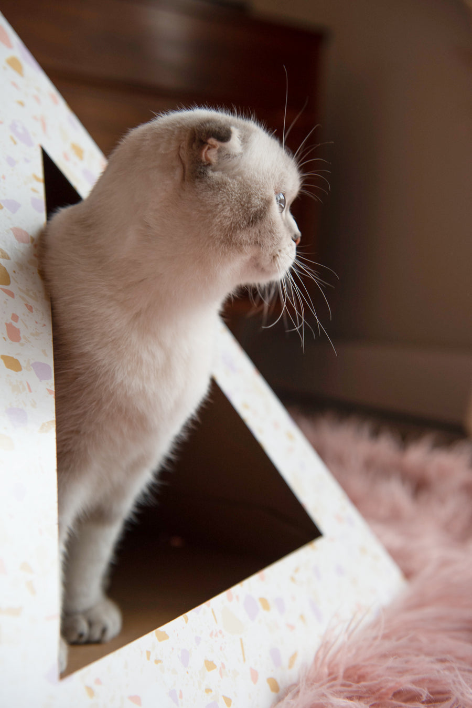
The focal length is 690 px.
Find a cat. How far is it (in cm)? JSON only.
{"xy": [150, 317], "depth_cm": 43.4}
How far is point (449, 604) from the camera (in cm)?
55.7
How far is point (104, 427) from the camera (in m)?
0.437
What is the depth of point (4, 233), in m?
0.414
